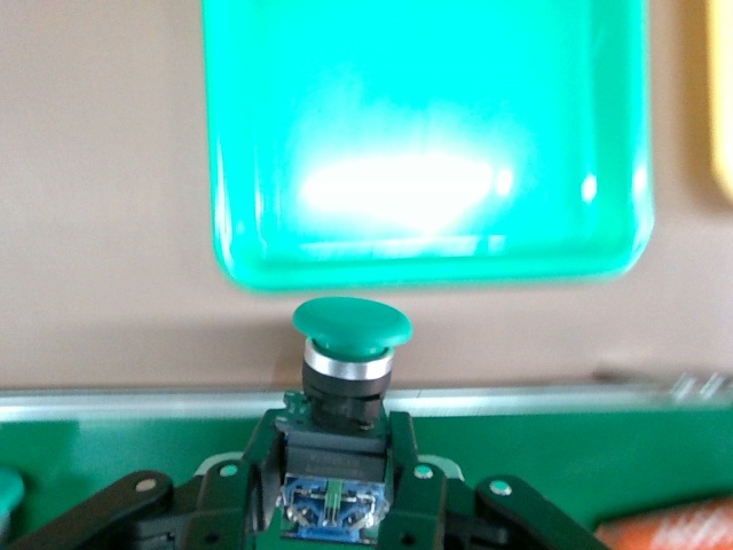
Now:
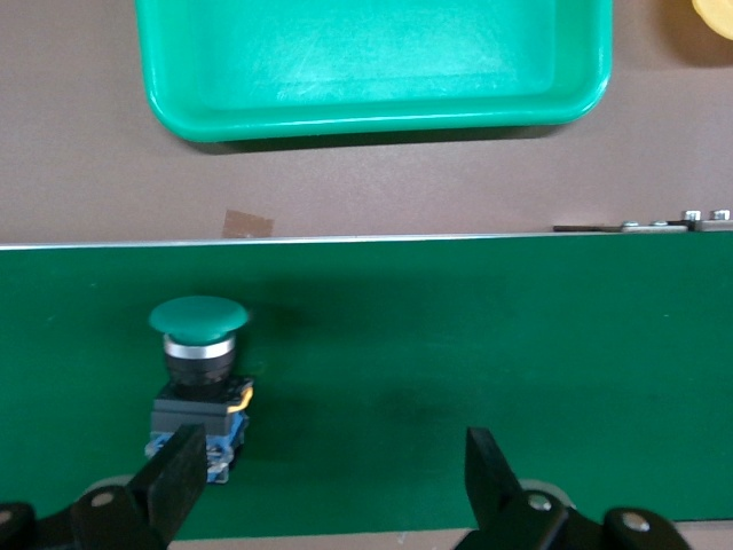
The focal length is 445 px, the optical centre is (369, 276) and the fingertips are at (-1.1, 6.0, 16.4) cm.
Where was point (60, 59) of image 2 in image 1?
[132, 208]
